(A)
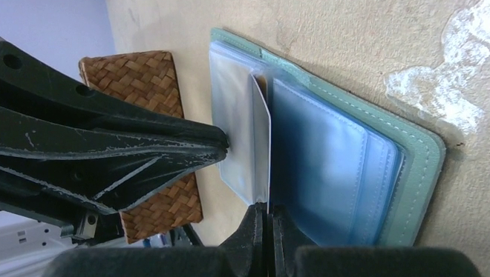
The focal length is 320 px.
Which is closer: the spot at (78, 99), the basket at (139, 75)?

spot at (78, 99)

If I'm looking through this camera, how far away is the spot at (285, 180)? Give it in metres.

0.158

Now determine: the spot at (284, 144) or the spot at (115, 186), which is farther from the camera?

spot at (115, 186)

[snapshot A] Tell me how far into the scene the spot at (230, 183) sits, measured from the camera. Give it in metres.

0.214

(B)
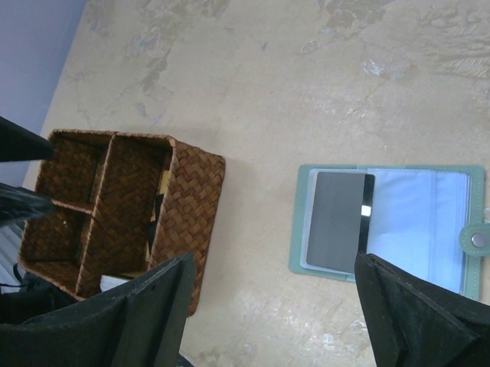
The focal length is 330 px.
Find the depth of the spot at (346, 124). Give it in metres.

0.316

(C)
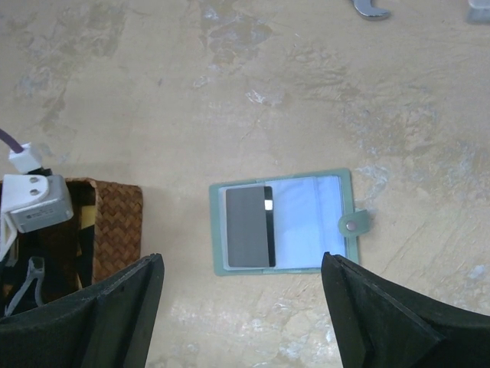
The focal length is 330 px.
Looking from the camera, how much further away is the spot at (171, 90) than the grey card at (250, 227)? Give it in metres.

0.075

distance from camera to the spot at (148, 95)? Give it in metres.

0.450

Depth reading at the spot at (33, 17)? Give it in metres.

0.551

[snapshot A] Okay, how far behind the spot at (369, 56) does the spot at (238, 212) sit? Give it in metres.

0.154

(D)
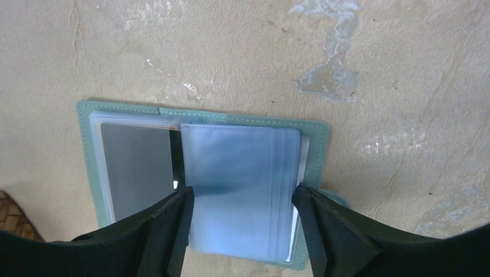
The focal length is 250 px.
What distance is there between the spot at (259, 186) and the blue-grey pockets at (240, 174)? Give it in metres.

0.015

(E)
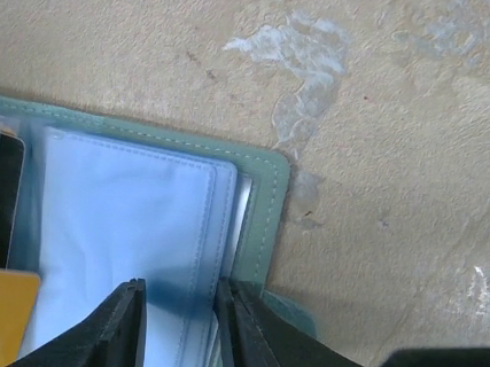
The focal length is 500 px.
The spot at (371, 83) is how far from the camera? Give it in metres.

0.139

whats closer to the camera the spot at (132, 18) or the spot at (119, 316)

spot at (119, 316)

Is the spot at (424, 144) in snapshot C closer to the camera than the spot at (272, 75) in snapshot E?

no

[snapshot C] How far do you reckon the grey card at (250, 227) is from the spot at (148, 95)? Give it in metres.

0.232

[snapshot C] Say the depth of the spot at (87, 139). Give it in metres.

0.479

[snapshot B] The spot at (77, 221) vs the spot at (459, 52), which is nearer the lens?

spot at (459, 52)

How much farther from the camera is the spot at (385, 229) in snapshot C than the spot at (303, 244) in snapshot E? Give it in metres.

0.178

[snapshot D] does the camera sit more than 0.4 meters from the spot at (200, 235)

no

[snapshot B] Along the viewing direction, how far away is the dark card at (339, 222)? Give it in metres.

0.299

